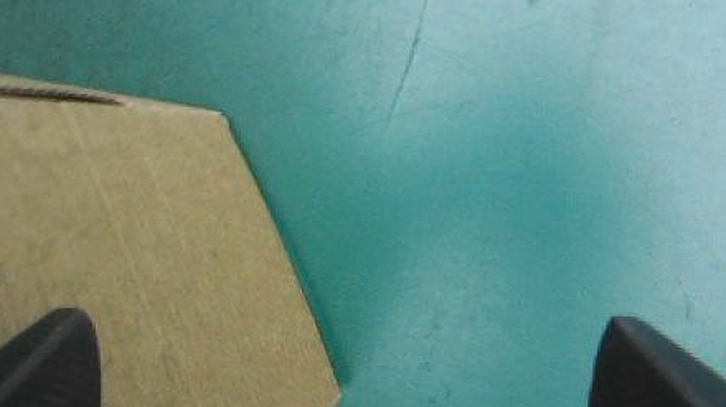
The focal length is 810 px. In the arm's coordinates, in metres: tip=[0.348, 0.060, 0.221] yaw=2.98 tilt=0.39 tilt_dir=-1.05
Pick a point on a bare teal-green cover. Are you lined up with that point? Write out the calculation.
Bare teal-green cover: at (553, 45)
Going straight down, the gripper lands at: (450, 233)
Gap right in the image ≈ 0.029 m
Gap up in the image ≈ 0.059 m
Image right, in the arm's axes = (cos(yaw), sin(yaw)) = (cos(2.98), sin(2.98)) = (-0.987, 0.161)
Image up, in the arm's axes = (-sin(yaw), cos(yaw)) = (-0.161, -0.987)
Move = gap right × image right + gap up × image up = 0.029 × (-0.987, 0.161) + 0.059 × (-0.161, -0.987) = (-0.038, -0.054) m
Target = tip + move = (0.348, 0.060) + (-0.038, -0.054) = (0.310, 0.006) m
Length of the move = √((-0.038)² + (-0.054)²) = 0.066 m
Lined up (within 0.02 m)? 0.066 ≥ 0.02, so no
